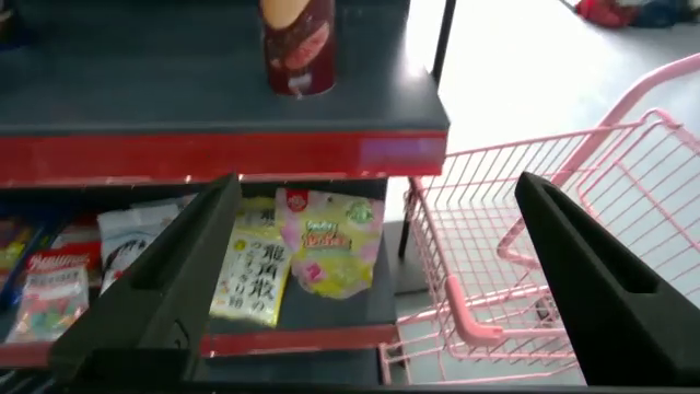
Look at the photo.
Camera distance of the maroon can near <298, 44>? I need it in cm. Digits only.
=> 28.2
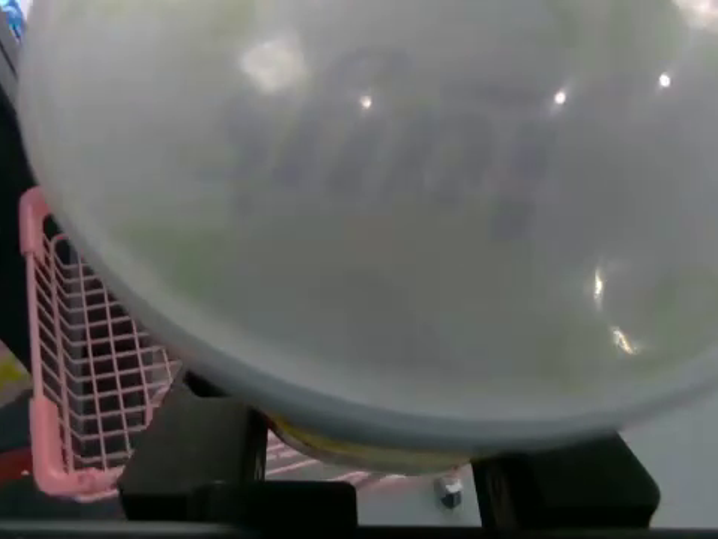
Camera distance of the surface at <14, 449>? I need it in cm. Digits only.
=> 53.6
